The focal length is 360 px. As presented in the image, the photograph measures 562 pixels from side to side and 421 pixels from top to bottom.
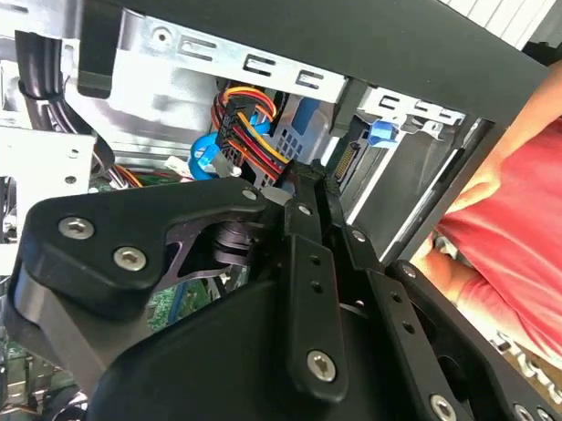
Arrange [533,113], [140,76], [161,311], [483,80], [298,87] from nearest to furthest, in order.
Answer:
[298,87] → [483,80] → [140,76] → [161,311] → [533,113]

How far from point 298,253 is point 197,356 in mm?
37

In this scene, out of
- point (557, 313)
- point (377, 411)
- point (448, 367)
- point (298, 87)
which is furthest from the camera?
point (557, 313)

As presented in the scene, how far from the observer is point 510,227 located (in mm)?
705

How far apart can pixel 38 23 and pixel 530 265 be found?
2.715 feet

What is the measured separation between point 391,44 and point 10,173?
140 mm

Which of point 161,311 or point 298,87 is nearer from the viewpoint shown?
point 298,87

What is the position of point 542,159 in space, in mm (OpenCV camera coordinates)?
(489, -95, 666)

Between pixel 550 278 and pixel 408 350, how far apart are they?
30.48 inches

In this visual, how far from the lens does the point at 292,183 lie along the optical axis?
0.140 meters

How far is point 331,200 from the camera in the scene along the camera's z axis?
0.143m

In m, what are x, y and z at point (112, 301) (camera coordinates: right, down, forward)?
(-0.030, 0.016, 0.065)

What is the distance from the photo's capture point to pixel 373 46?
135 mm

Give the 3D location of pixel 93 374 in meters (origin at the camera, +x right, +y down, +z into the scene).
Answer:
(-0.032, 0.028, 0.061)

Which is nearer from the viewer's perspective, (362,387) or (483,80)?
(362,387)

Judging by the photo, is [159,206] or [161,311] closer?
[159,206]

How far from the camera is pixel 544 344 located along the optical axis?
0.715 m

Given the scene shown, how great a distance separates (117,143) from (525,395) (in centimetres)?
29.7

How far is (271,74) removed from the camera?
125 millimetres

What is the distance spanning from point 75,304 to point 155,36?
75 millimetres

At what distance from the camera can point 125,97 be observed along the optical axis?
0.895ft

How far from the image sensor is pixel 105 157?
0.167 m

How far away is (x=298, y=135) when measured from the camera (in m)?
0.218
